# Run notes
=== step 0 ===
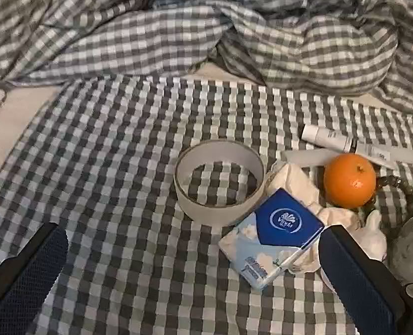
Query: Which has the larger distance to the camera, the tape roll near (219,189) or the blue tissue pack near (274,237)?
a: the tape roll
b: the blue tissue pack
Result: a
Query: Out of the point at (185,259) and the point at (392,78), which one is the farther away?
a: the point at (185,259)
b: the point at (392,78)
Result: b
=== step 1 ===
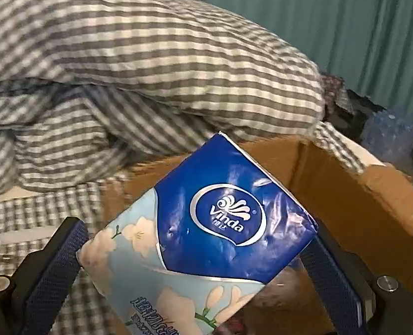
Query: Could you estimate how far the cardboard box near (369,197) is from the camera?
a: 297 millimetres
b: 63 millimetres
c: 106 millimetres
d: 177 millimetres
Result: a
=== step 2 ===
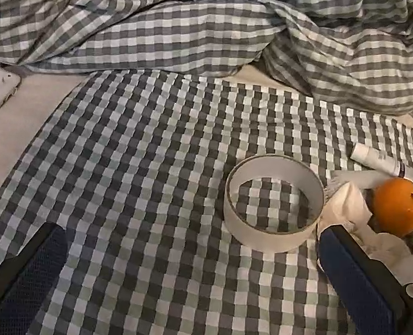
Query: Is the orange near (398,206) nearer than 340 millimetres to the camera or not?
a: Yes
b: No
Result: a
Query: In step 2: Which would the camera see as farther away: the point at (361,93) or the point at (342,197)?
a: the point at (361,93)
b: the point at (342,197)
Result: a
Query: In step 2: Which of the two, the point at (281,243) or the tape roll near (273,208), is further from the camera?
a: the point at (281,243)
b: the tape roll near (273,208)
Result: b
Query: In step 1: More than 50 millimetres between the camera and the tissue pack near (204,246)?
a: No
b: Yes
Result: b
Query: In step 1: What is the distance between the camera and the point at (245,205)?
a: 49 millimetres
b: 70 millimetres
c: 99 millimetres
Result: c
